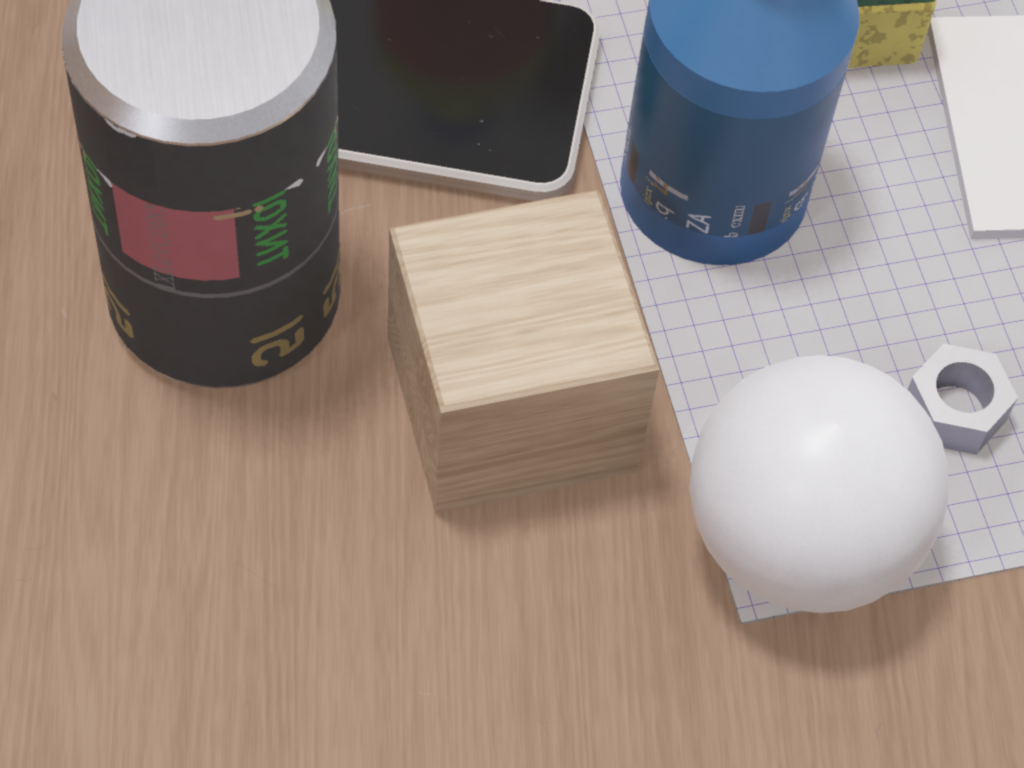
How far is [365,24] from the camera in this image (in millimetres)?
701

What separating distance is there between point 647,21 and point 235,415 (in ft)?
0.513

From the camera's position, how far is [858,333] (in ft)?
2.181

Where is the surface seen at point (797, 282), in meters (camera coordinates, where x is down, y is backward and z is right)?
(-0.030, -0.672, 0.083)

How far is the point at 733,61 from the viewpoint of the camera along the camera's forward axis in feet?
1.969

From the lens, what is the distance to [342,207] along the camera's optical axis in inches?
26.71

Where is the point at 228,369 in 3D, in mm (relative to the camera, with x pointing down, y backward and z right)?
(-4, -632, -78)

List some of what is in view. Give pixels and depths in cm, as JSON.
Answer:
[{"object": "nut", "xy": [973, 379], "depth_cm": 65.1}, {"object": "block", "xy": [519, 349], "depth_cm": 59.0}]

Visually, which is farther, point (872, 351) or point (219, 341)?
point (872, 351)

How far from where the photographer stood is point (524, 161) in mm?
679

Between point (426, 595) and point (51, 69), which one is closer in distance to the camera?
point (426, 595)

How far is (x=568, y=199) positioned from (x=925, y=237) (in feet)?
0.419

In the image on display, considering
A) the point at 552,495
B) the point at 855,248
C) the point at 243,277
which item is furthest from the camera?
the point at 855,248

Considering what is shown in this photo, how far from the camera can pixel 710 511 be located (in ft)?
1.924

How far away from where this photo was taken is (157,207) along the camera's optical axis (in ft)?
1.862

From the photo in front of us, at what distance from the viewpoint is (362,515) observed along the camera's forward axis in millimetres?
628

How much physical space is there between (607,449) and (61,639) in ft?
0.501
